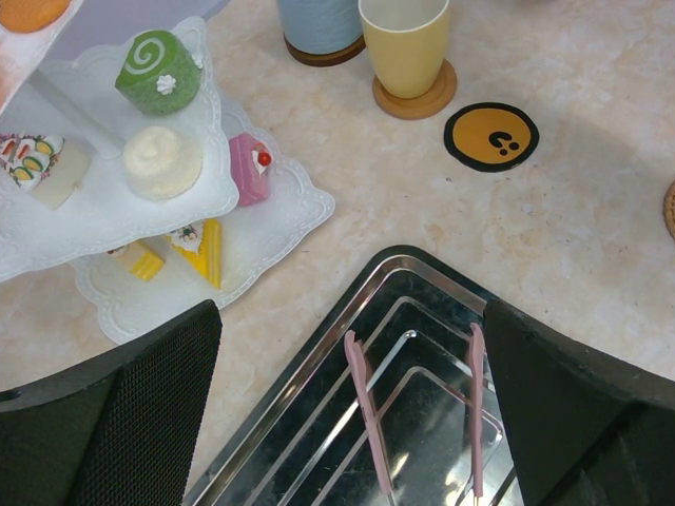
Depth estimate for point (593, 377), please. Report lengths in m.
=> 0.085 m
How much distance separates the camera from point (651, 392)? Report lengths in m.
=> 0.075 m
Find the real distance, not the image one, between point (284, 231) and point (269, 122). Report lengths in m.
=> 0.143 m
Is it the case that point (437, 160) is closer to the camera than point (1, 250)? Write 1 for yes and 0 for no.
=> 0
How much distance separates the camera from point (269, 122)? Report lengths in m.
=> 0.518 m
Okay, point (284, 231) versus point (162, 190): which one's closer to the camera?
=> Point (162, 190)
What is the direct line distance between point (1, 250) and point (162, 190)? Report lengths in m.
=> 0.126 m
